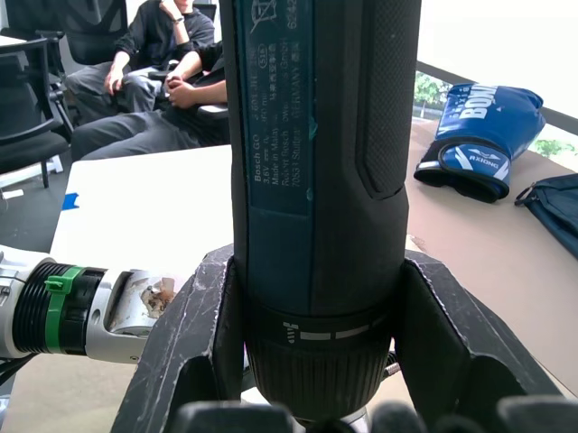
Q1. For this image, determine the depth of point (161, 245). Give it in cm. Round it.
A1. 40 cm.

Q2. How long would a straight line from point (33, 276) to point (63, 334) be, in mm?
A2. 41 mm.

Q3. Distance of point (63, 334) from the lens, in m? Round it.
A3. 0.21 m.

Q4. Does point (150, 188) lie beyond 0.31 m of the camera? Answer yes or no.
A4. Yes.

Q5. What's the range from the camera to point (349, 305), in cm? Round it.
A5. 7 cm.

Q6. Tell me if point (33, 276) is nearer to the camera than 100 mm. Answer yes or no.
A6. No.

